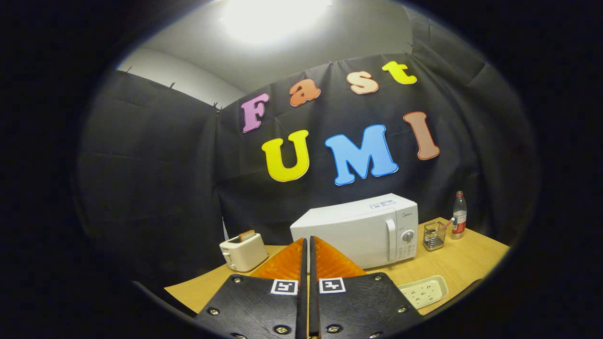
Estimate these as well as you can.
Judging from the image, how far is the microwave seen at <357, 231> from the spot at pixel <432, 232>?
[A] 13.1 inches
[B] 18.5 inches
A
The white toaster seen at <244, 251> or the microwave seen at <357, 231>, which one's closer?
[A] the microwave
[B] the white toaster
A
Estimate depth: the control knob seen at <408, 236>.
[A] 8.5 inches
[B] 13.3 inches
B
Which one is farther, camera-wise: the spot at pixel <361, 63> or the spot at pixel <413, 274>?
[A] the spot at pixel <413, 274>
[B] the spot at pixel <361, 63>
B
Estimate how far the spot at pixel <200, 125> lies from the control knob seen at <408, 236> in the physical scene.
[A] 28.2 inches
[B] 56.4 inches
B
